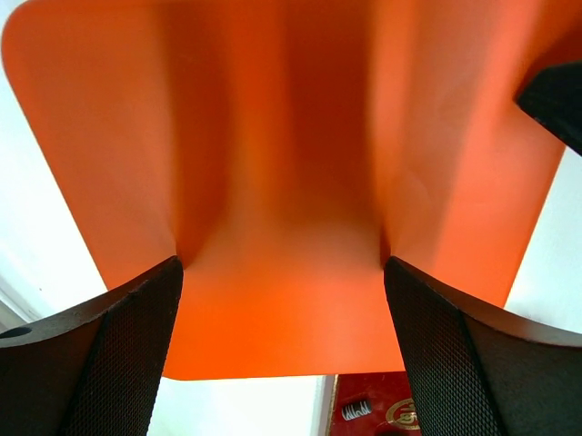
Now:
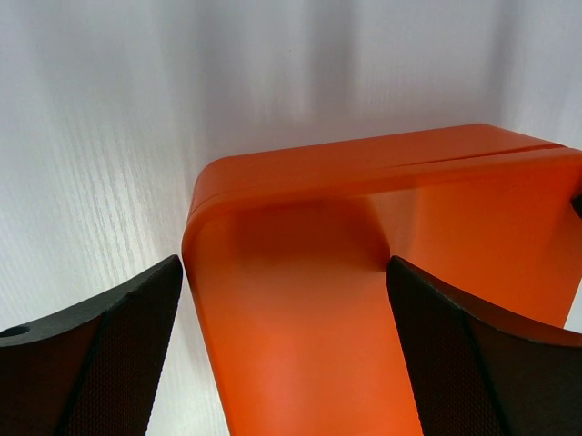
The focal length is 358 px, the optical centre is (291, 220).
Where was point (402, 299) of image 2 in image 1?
on the gripper
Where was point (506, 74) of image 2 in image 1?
out of view
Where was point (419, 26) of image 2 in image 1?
out of view
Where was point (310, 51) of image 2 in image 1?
out of view
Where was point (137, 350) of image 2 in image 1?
on the gripper
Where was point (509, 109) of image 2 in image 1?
out of view
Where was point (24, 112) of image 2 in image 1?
out of view
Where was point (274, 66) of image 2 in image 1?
out of view
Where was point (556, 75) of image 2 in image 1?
out of view
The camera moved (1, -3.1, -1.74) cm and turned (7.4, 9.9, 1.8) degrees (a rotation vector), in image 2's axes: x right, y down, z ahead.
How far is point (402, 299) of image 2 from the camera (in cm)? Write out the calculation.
Same point in image 1: it moves with the camera, so can't triangulate
Depth by eye ≈ 12.7 cm
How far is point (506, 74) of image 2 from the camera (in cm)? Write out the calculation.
Same point in image 1: out of view, so can't triangulate
Depth by eye ≈ 18.7 cm
